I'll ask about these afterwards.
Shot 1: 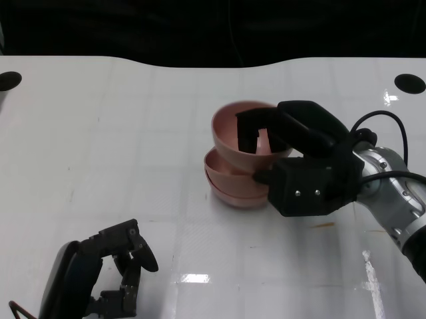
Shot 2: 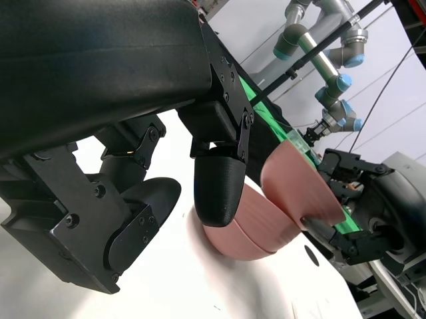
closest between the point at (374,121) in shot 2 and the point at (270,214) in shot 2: The point at (270,214) in shot 2
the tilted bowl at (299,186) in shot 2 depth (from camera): 0.27 m
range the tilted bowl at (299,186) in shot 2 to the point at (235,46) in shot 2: 2.15 m
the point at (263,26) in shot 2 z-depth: 2.12 m
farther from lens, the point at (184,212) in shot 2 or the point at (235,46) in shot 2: The point at (235,46) in shot 2
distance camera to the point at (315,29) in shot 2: 2.05 m
